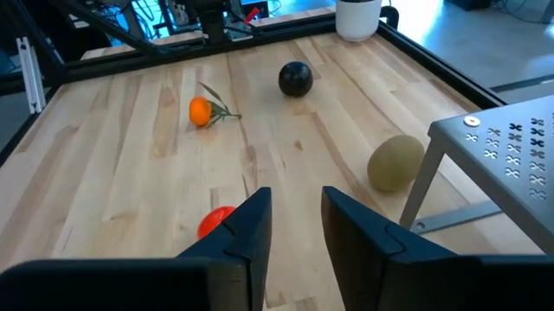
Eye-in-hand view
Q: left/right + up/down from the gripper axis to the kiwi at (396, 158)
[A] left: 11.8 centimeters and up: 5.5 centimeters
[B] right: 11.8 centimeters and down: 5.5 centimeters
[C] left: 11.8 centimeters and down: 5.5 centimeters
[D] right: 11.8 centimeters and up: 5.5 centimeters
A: [B]
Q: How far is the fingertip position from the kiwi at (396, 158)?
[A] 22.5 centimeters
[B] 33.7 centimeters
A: [A]
